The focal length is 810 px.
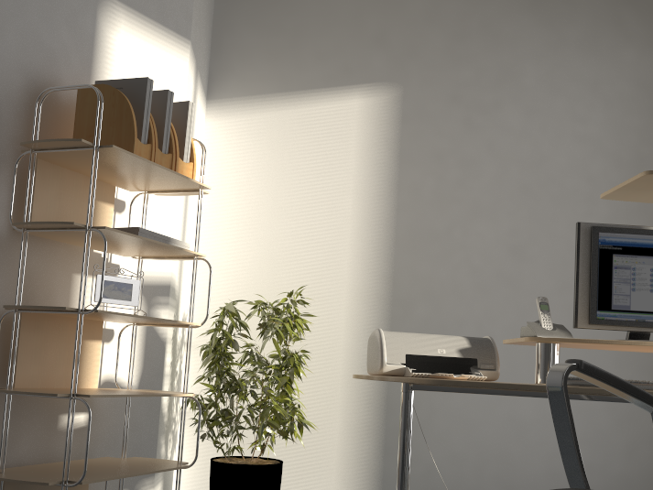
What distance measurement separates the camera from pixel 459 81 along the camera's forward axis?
4.55 m

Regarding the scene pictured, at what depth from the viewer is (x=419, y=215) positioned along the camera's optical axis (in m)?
4.42

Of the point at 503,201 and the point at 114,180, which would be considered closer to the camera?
the point at 114,180

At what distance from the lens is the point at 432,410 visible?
4.26 meters

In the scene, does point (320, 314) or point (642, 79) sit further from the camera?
point (642, 79)

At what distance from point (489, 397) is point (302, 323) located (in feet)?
3.66

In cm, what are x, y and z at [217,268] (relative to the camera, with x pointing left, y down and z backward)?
(57, 13, -431)

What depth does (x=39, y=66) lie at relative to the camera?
282 centimetres

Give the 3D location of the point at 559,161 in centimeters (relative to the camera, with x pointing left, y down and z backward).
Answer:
(-131, -47, -451)

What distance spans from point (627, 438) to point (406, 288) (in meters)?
1.47

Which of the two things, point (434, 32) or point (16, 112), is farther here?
point (434, 32)

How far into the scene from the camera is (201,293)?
14.1ft

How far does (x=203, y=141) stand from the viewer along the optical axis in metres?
4.41

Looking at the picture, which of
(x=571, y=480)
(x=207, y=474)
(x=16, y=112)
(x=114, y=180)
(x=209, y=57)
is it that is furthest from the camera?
(x=209, y=57)

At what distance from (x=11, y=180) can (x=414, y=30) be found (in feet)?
8.53

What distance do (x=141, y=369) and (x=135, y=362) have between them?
5cm

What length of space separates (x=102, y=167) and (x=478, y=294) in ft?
7.56

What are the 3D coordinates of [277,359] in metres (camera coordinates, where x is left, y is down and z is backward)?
(0.23, 0.54, -3.84)

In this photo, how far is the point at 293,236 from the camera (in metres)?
4.36

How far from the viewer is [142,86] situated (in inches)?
109

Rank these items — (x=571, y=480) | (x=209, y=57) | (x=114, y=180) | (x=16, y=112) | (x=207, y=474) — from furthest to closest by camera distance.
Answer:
(x=209, y=57), (x=207, y=474), (x=114, y=180), (x=16, y=112), (x=571, y=480)

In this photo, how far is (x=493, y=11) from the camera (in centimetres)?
462

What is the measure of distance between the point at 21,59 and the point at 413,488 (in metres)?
2.78
